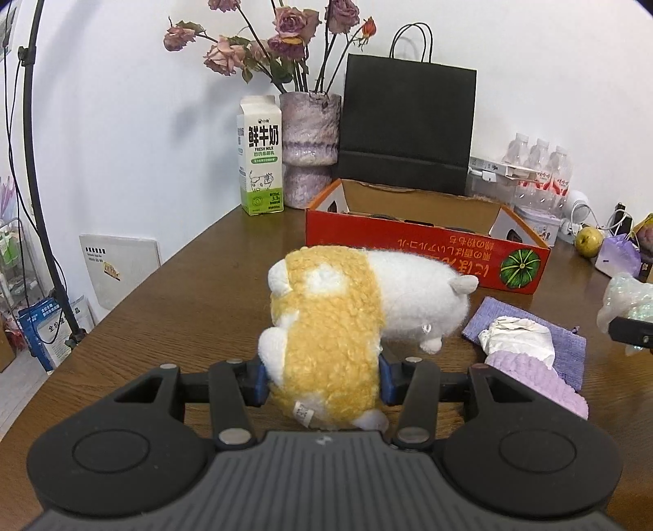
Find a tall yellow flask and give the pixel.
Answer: I can't see the tall yellow flask here.
What's the camera depth reading for the purple cloth at (559,339)?
Answer: That's 249 mm.
Could you work out the distance between the wooden table at (184,294) and the point at (496,243)?
Answer: Around 372 mm.
How far off is the white crumpled cloth from whoever took this picture?
Answer: Depth: 240 mm.
which one closer to camera, the point at (536,318) or the point at (108,66)?
Answer: The point at (536,318) is in front.
which one closer to camera, the milk carton or the point at (518,358)?
Answer: That would be the point at (518,358).
